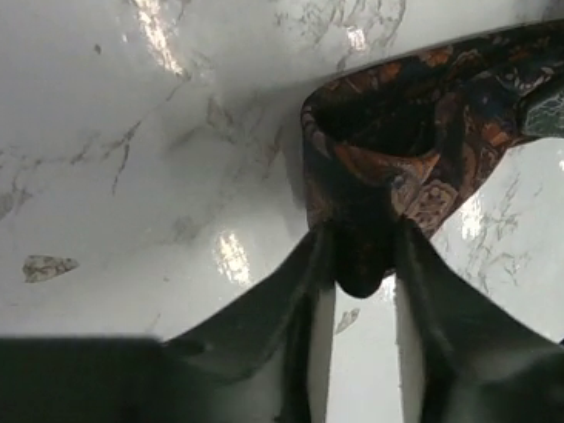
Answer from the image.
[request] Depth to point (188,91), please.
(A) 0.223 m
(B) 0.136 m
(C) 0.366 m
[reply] B
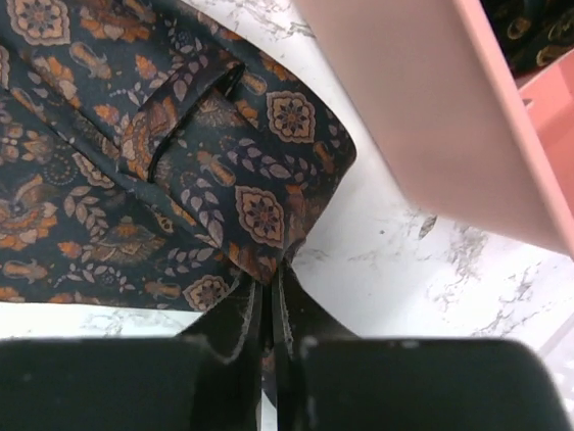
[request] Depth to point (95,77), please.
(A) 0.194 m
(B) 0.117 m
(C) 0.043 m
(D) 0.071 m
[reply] B
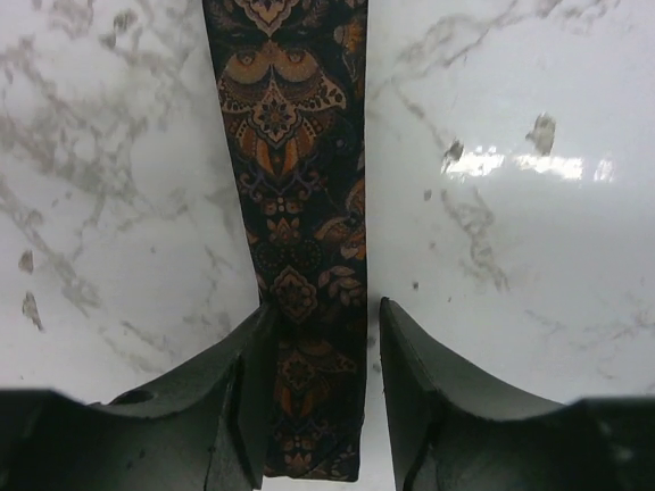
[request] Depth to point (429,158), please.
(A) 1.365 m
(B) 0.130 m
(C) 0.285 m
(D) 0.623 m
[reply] B
